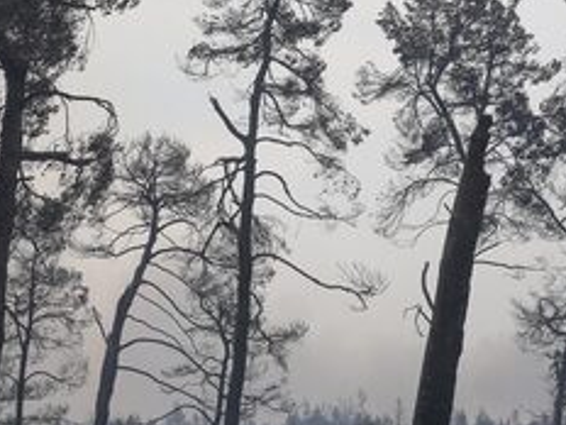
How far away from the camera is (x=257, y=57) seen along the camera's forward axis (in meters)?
20.7

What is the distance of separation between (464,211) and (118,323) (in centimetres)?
1806

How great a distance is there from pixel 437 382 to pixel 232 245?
14.1 m

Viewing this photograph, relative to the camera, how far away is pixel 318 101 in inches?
804

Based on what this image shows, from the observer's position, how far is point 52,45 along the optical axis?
549 inches

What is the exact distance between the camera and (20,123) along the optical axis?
14.6 metres

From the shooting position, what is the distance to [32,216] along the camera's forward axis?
49.6ft

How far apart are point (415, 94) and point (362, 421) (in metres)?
48.2

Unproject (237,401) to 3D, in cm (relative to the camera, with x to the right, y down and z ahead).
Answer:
(-79, 330, 1956)

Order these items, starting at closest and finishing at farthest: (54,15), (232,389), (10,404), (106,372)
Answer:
1. (54,15)
2. (232,389)
3. (106,372)
4. (10,404)

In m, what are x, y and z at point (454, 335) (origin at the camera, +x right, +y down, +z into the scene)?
(1.27, 0.91, 8.23)

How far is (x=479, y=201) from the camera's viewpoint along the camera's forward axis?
8380 millimetres

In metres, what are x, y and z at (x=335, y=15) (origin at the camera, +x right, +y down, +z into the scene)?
(0.98, -3.69, 20.77)

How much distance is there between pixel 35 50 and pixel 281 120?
7.42 meters

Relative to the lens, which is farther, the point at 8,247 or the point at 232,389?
the point at 232,389

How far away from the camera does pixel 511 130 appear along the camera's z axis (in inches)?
885

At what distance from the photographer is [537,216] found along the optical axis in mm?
22918

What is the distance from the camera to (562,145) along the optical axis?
661 inches

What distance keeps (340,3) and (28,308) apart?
13.3 m

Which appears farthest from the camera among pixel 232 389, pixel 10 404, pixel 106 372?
pixel 10 404

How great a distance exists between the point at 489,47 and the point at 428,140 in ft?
8.00

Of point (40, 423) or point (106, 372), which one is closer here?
point (106, 372)

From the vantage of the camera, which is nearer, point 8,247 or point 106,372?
point 8,247
